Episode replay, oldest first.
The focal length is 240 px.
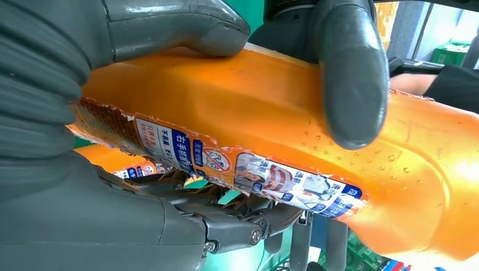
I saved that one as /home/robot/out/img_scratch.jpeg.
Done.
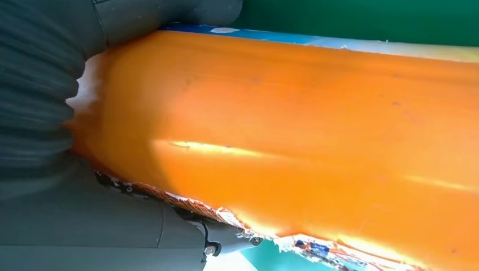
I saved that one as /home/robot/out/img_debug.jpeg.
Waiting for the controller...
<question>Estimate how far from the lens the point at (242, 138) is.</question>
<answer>7.1 cm</answer>
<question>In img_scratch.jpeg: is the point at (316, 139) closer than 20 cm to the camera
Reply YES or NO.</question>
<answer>YES</answer>
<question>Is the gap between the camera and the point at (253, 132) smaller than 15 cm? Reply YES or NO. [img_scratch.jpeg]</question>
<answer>YES</answer>
